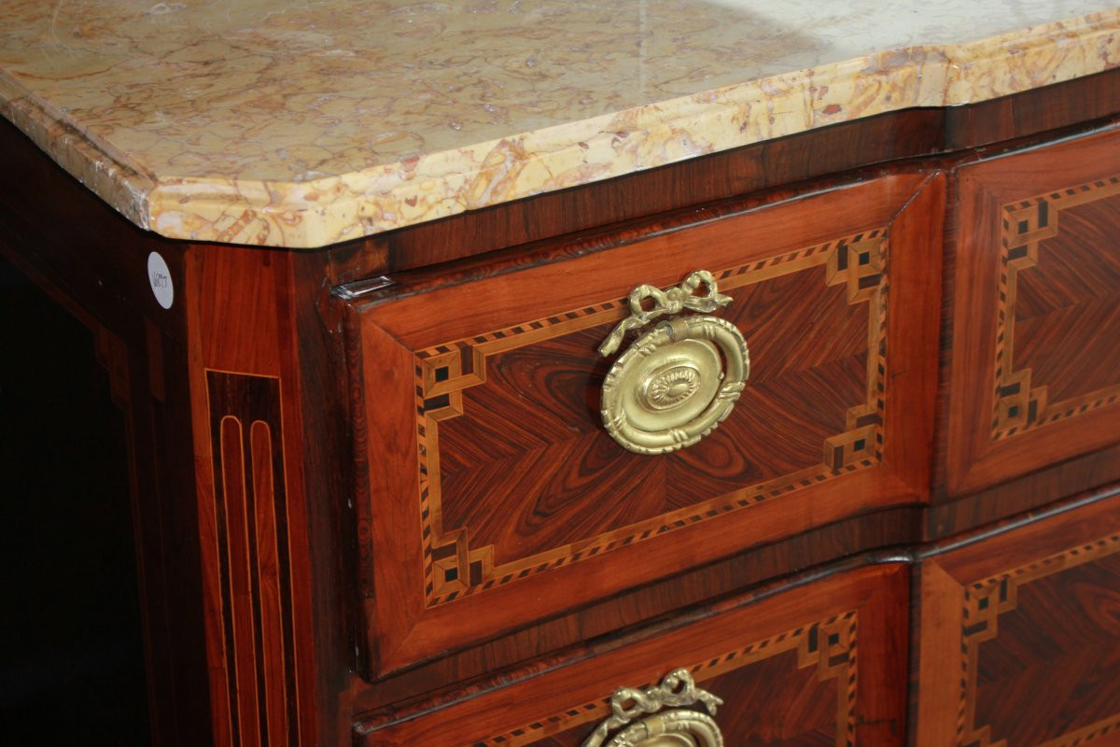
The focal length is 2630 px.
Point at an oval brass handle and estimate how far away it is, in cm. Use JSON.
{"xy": [673, 371], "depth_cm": 117.6}
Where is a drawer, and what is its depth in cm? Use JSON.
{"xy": [548, 453], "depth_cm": 117.3}
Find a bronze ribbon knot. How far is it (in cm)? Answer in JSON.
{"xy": [665, 306], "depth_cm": 116.2}
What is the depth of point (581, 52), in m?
1.202
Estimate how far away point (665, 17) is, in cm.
125.2
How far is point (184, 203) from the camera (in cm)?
105.8
